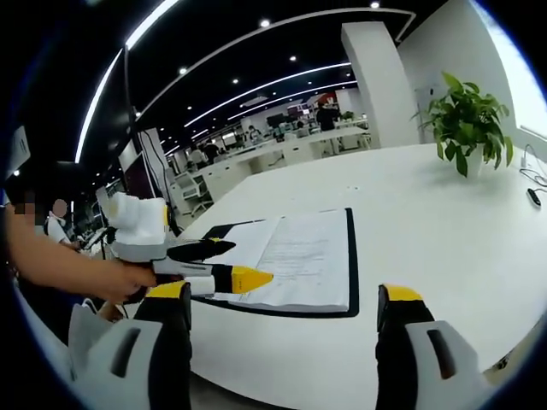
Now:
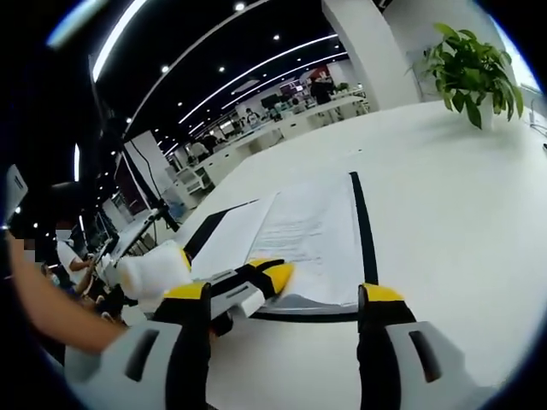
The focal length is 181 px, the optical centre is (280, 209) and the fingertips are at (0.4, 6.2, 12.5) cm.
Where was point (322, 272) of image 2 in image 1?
[319, 283]
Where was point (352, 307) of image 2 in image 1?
[341, 308]
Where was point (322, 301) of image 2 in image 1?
[319, 304]
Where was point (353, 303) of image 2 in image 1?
[344, 304]
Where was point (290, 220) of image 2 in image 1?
[293, 241]
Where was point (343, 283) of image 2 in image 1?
[336, 291]
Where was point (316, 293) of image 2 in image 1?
[315, 297]
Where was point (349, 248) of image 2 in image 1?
[340, 268]
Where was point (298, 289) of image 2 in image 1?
[300, 293]
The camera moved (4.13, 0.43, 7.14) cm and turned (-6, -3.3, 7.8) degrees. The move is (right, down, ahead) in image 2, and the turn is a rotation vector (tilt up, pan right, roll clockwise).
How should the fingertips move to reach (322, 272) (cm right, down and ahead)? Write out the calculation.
Match in image 1: (319, 283)
Lens distortion: too large to triangulate
Depth by eye ≈ 20.1 cm
Right of the camera ≈ 5.0 cm
Down from the camera ≈ 7.4 cm
From the fingertips = (right, down, depth) - fingertips = (5.0, 7.4, 20.1) - (0.4, 6.2, 12.5) = (4.6, 1.2, 7.6) cm
Is that point where the fingertips would close? no
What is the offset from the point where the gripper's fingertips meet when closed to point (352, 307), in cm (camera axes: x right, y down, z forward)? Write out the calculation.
Match in image 1: (341, 308)
Lens distortion: too large to triangulate
Depth by eye ≈ 15.0 cm
Right of the camera ≈ 7.1 cm
Down from the camera ≈ 9.7 cm
From the fingertips = (right, down, depth) - fingertips = (7.1, 9.7, 15.0) - (0.4, 6.2, 12.5) = (6.7, 3.5, 2.5) cm
Is that point where the fingertips would close? no
